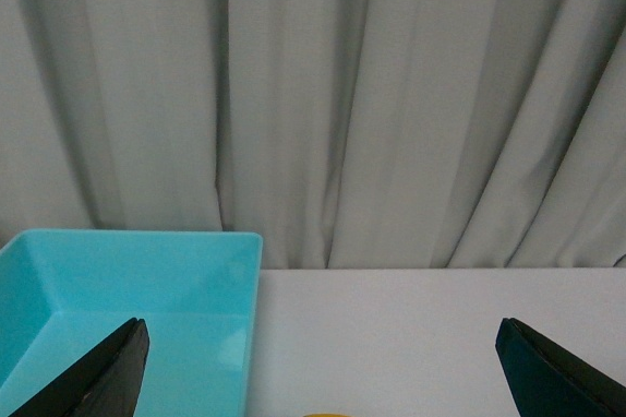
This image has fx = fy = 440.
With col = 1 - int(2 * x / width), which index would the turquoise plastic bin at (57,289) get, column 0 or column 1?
column 1

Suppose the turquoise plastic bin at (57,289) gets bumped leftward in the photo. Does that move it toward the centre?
no

